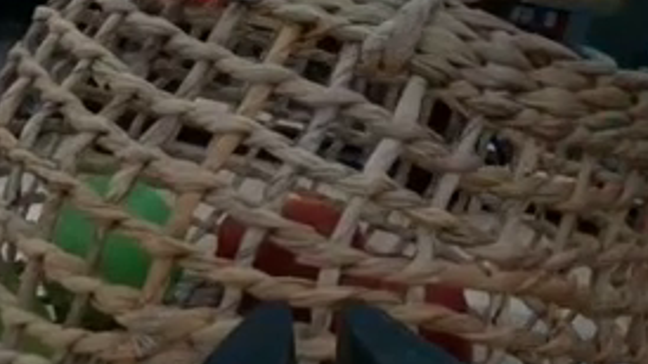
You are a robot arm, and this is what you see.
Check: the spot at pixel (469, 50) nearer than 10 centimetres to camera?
nope
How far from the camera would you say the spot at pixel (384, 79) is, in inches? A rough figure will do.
8 inches, roughly.
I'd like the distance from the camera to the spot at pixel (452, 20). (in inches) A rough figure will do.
Estimated at 8 inches.
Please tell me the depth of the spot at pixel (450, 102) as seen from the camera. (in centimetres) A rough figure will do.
20 centimetres.
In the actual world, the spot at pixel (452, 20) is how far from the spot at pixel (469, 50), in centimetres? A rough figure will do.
I'd say 1 centimetre.
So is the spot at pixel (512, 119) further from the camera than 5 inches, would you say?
yep
